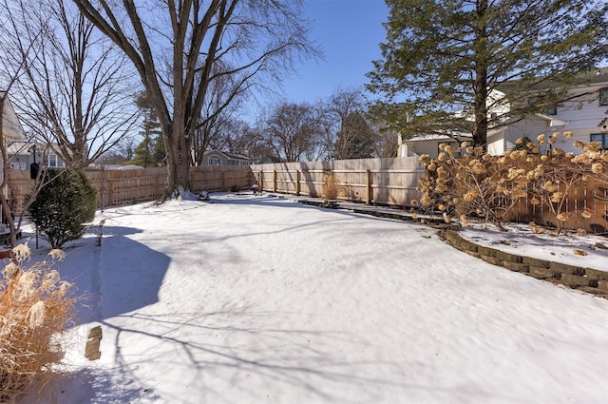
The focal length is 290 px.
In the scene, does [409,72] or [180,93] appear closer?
[409,72]

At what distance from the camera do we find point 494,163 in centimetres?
582

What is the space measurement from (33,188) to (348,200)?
978cm

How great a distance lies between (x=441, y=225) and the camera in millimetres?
6324

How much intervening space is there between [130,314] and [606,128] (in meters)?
7.98

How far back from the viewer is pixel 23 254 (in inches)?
80.4

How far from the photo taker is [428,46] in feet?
25.1

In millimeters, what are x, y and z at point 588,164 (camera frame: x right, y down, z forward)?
(4643, -605, 4773)

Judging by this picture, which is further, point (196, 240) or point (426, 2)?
point (426, 2)

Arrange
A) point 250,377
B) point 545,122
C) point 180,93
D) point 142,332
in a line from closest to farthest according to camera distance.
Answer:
point 250,377
point 142,332
point 180,93
point 545,122

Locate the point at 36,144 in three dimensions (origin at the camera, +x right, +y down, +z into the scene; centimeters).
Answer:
(-293, -63, 321)

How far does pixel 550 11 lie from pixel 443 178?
4933 millimetres

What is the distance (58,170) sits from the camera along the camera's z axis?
198 inches

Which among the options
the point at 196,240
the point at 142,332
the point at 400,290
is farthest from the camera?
the point at 196,240

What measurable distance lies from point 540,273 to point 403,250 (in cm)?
172

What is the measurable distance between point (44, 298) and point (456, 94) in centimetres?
910

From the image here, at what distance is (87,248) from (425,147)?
1860 centimetres

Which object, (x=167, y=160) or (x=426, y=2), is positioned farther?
(x=167, y=160)

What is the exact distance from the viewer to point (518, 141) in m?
13.5

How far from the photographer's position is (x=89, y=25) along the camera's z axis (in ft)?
37.2

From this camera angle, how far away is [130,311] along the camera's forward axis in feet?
10.5

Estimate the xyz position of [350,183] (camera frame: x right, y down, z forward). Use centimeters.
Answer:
(183, -72, 1160)

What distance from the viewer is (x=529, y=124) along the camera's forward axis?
1473 centimetres
